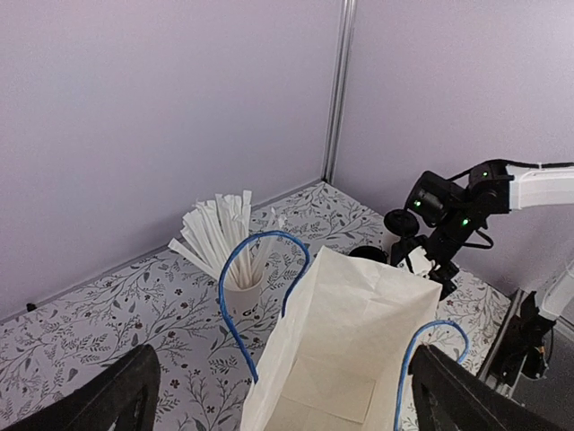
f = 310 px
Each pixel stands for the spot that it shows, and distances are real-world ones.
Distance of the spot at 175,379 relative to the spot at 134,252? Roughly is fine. about 352 mm
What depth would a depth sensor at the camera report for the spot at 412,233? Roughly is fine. about 659 mm
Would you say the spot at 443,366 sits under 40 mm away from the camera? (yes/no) no
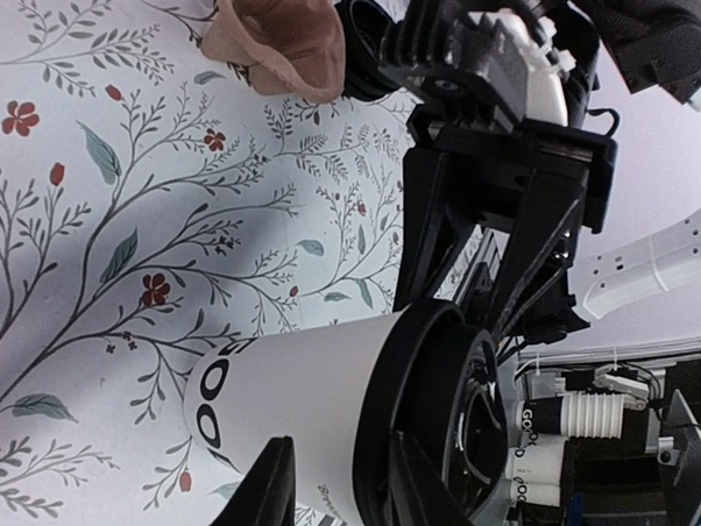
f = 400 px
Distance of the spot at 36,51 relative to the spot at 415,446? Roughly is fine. about 201 mm
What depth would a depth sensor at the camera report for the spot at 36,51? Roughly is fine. about 115 mm
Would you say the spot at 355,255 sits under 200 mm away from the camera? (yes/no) no
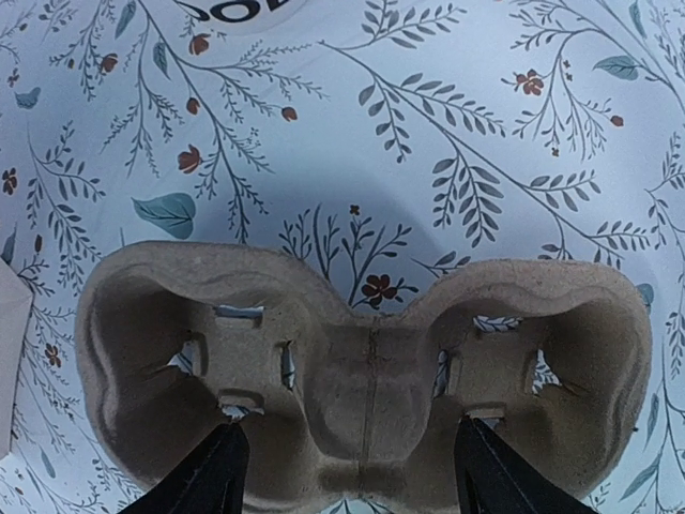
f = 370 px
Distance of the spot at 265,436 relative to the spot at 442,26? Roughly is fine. about 192 mm
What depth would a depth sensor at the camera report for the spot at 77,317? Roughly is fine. about 104 mm
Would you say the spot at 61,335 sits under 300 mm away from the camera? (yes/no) yes
